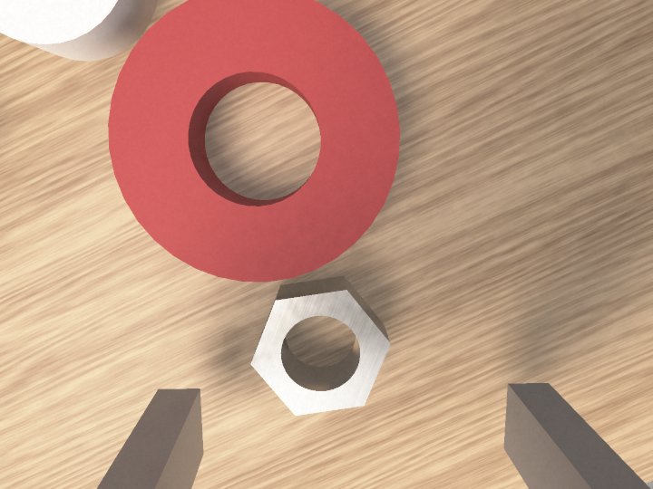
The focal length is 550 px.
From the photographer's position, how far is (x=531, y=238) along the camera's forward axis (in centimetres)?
15.6

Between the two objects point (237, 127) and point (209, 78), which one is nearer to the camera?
point (209, 78)

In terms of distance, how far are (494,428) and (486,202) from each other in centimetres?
6.9

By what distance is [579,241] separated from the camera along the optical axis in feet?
0.511

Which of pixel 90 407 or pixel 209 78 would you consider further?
pixel 90 407

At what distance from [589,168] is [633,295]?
0.130ft

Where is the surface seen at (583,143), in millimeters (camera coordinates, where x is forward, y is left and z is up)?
(151, -71, 28)

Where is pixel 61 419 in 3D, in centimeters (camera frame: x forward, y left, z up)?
(16.3, 7.9, -5.2)

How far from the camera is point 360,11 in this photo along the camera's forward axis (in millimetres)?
145

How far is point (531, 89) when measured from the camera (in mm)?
149

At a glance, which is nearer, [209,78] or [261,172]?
[209,78]

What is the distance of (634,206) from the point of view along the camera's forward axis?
0.506 ft

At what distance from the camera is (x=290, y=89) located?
0.478ft

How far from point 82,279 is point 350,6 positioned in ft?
0.349

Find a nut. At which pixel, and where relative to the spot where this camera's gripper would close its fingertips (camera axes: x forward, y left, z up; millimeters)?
(330,379), offset (10, 6, 7)

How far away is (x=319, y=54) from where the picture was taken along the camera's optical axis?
129 millimetres

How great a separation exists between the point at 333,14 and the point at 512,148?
62mm

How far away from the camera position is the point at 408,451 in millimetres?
166
